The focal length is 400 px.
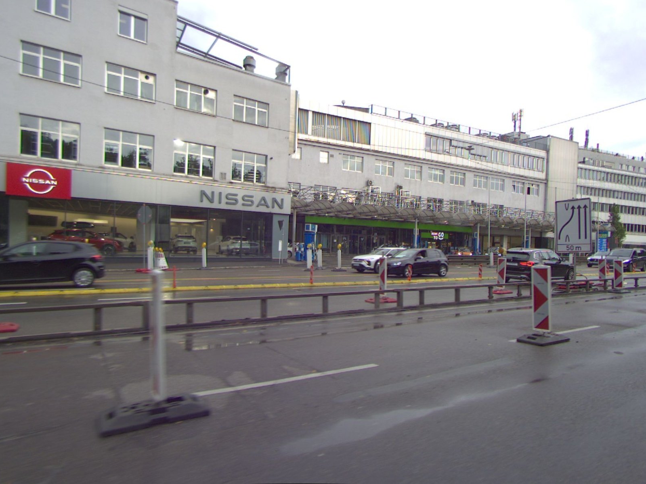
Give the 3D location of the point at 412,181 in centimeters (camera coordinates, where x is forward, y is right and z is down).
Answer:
(5255, 1152, -760)

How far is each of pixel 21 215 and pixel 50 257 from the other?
12804mm

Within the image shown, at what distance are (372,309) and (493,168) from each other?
57.3 meters

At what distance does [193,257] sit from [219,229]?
70.0 feet

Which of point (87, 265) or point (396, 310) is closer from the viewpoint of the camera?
point (396, 310)

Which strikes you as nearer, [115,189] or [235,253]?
[115,189]

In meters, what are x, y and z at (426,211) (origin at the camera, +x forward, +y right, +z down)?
(41.82, 10.69, -3.07)

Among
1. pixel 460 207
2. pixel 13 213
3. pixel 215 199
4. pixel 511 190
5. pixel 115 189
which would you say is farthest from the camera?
pixel 511 190

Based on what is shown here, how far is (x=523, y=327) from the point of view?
23.5 feet

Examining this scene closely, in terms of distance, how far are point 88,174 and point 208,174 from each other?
7640mm

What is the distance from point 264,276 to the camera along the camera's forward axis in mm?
16224

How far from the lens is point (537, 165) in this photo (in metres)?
66.3

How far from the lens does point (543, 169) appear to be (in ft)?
218

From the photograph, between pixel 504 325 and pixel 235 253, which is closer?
pixel 504 325

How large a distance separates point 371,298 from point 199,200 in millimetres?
19055

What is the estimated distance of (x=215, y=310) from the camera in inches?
335

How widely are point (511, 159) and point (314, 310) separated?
62.5 meters

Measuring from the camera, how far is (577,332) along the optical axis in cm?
706

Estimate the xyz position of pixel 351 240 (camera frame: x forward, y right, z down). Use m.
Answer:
(47.96, 3.30, -0.14)

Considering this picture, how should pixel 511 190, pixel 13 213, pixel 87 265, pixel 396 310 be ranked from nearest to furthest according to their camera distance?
pixel 396 310, pixel 87 265, pixel 13 213, pixel 511 190

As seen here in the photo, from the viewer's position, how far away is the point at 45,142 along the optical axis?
23.8m

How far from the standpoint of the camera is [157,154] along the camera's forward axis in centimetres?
2544

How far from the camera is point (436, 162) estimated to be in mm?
54595
